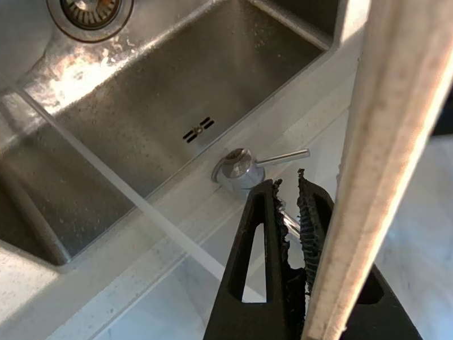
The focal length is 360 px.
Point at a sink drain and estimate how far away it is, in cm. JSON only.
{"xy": [89, 20], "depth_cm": 47.1}
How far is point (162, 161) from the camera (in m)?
0.503
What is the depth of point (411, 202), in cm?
60.4
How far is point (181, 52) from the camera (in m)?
0.558
